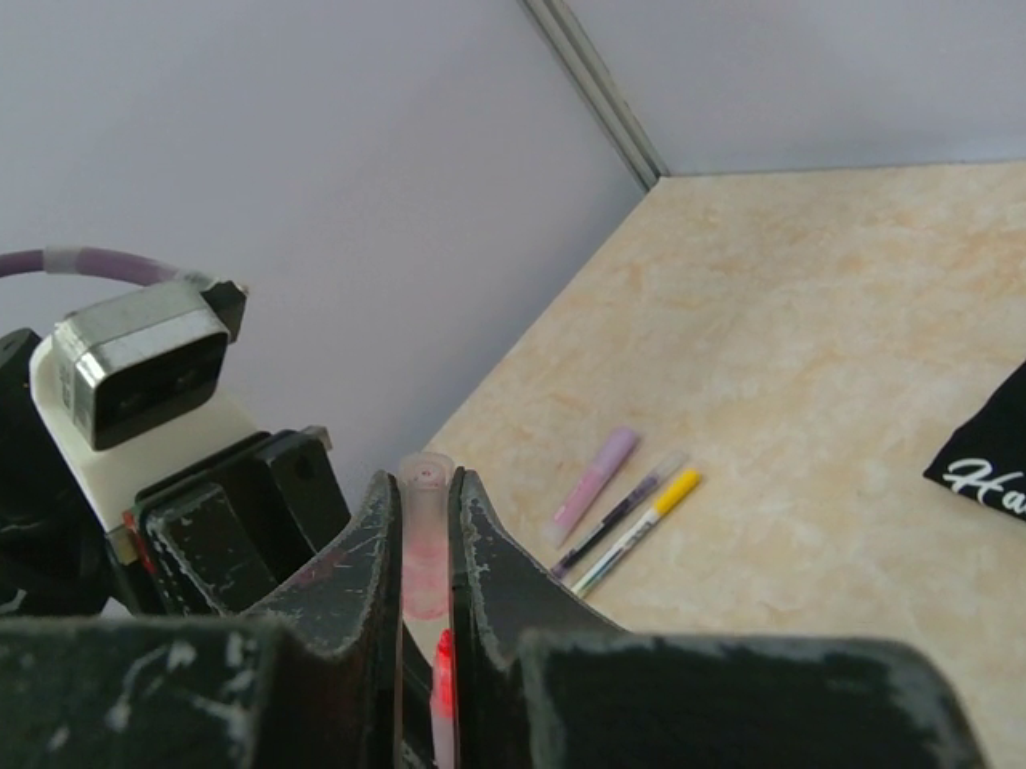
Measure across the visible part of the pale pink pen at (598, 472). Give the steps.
True span ≈ 11.4 cm
Endpoints: (550, 540), (630, 429)
Apparent span = √((630 − 550)² + (540 − 429)²) = 137 px
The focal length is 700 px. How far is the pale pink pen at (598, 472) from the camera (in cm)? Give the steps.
Depth = focal length × true span ÷ apparent span = 700 × 11.4 ÷ 137 = 58.2 cm
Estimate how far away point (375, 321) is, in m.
0.805
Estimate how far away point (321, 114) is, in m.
0.730
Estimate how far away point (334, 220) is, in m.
0.760
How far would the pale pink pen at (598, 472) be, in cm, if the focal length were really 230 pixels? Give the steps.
Depth = focal length × true span ÷ apparent span = 230 × 11.4 ÷ 137 = 19.1 cm
